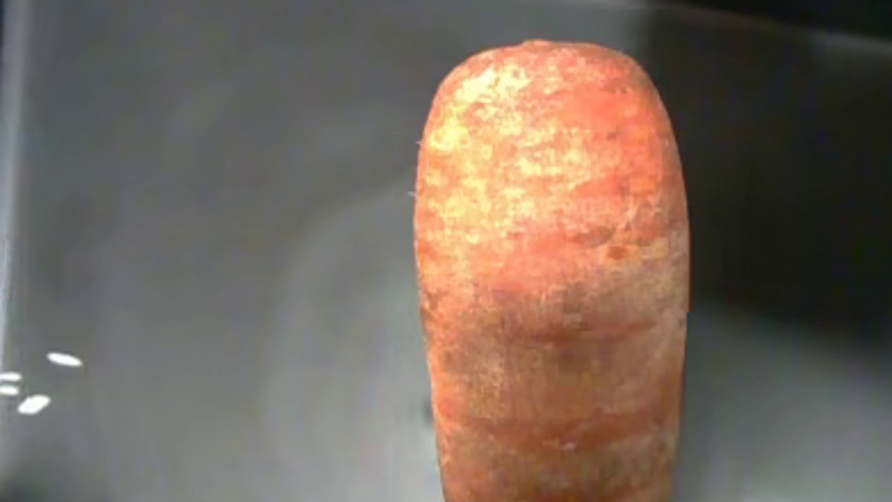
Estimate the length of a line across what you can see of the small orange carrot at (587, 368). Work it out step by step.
True size ≈ 2.5 cm
Opposite edges: (430, 368), (683, 368)
Size in pixels = 683 − 430 = 253 px
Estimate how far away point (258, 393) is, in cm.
15.9
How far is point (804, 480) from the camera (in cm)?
12.6
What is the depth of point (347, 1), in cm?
14.1
